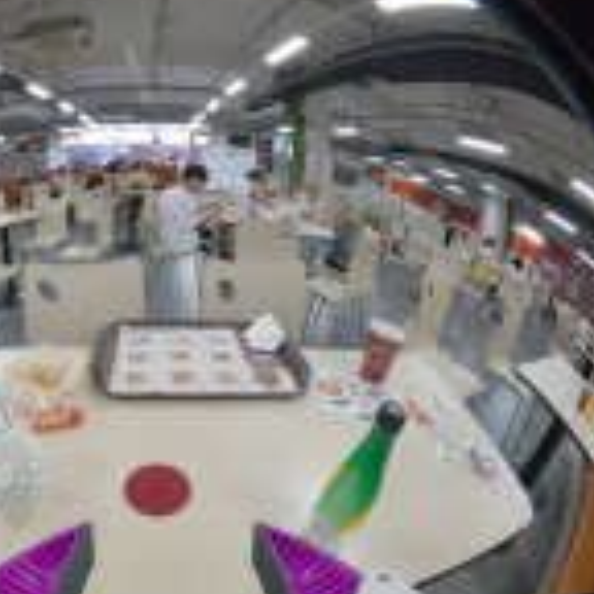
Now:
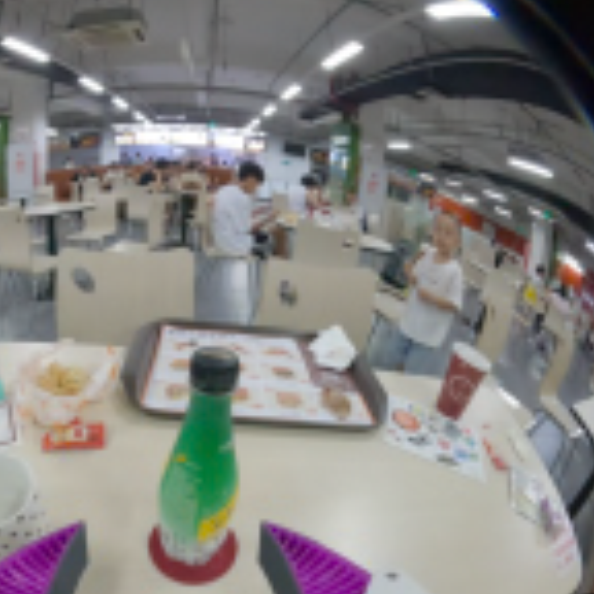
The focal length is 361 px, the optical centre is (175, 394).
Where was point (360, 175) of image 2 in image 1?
[306, 162]
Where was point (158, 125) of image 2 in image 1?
[104, 125]
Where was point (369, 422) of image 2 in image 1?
[294, 390]
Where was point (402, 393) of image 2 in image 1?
[327, 366]
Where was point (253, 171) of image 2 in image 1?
[197, 172]
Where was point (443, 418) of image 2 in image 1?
[366, 384]
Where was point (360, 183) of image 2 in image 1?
[306, 171]
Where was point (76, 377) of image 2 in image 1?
[54, 373]
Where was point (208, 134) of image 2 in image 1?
[153, 131]
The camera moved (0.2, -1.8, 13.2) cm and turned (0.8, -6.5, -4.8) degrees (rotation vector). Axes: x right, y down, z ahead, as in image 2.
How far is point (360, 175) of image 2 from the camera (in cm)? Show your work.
Match in image 1: (306, 162)
Lens distortion: too large to triangulate
Depth by eye ≈ 471.0 cm
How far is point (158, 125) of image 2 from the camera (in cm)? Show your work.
Match in image 1: (104, 125)
Lens distortion: too large to triangulate
Depth by eye ≈ 575.5 cm
